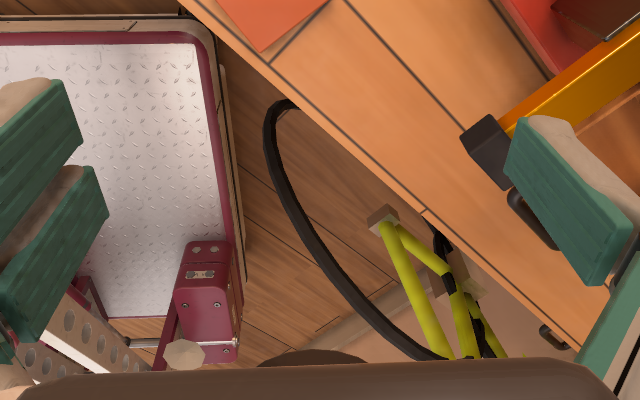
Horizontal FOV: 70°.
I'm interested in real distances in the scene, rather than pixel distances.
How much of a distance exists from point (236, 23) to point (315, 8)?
0.062 m

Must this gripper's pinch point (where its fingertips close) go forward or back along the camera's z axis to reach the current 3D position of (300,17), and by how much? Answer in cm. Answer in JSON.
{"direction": "forward", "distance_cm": 22.1}

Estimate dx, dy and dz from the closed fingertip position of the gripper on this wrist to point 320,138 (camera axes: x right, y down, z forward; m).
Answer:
(0.006, -0.152, 1.114)

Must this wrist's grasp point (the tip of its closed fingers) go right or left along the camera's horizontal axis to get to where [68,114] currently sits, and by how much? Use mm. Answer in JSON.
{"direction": "left", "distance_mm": 60}

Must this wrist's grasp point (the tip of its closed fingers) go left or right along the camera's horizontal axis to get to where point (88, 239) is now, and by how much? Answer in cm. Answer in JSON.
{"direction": "left", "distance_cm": 6.0}

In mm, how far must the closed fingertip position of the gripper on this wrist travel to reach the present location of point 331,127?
293

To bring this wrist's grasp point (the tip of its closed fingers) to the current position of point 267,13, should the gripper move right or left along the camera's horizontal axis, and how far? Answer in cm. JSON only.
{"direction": "left", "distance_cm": 3.5}

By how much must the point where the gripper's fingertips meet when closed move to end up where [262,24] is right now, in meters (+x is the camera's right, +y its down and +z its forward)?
(-0.040, -0.121, 0.222)

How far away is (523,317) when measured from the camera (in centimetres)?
121.8

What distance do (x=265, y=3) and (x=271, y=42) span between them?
29 mm

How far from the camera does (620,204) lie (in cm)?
9.7

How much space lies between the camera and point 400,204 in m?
1.395

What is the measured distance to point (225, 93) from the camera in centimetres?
107.5

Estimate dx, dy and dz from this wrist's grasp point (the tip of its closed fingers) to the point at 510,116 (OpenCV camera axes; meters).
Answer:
(0.126, -0.038, 0.158)

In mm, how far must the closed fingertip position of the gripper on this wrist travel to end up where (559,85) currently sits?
212

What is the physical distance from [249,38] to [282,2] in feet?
0.125

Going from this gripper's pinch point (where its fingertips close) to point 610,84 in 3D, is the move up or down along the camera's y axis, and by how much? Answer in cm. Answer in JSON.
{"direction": "up", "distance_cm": 5.3}

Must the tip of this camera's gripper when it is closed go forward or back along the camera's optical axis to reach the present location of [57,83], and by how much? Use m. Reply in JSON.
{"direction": "back", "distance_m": 0.018}

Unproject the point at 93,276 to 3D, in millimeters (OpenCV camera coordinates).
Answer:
(-588, 198, 1188)

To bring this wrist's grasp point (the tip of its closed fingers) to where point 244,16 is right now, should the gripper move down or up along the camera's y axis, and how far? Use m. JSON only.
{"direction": "up", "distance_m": 0.125}
